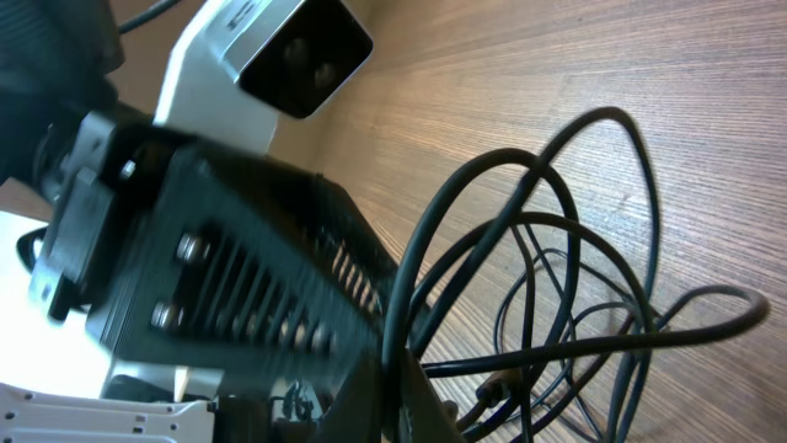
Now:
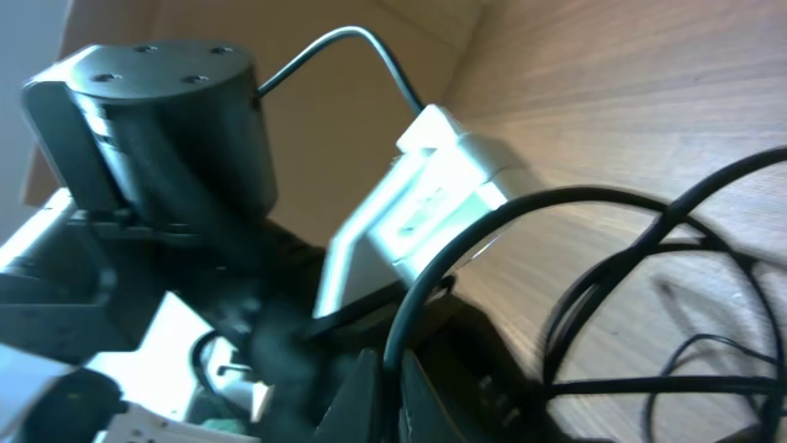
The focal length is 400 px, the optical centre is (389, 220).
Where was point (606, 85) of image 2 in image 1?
[503, 29]
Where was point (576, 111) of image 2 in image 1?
[476, 56]
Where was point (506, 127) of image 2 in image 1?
[413, 76]
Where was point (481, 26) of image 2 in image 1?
out of view
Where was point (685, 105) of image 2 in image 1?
[569, 45]
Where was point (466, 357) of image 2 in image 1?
moved
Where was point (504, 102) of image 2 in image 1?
[412, 52]
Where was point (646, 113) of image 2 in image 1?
[536, 55]
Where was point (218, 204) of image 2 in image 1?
moved
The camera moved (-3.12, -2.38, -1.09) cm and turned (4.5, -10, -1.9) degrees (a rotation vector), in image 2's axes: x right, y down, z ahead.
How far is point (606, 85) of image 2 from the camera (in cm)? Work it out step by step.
Same point in image 1: (503, 29)
Lens distortion: small
Corrected for the turn = (503, 29) rotated by (-4.5, 10, 1.9) degrees = (584, 60)
Parallax in y = 60 - 85 = -25 px
Pixels from centre = 60 - 220 = -160 px
Depth = (focal length * move down - pixels from centre * move ahead) / parallax = (400 * (-2.38) - (-160) * (-1.09)) / (-25) = (-952 - 174.4) / (-25) = -1126.4 / (-25) = 45.1 cm
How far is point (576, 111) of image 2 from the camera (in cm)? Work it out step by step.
Same point in image 1: (476, 56)
Lens distortion: small
Corrected for the turn = (476, 56) rotated by (-4.5, 10, 1.9) degrees = (554, 88)
Parallax in y = 88 - 111 = -23 px
Pixels from centre = 88 - 220 = -132 px
Depth = (focal length * move down - pixels from centre * move ahead) / parallax = (400 * (-2.38) - (-132) * (-1.09)) / (-23) = (-952 - 143.88) / (-23) = -1095.88 / (-23) = 47.6 cm
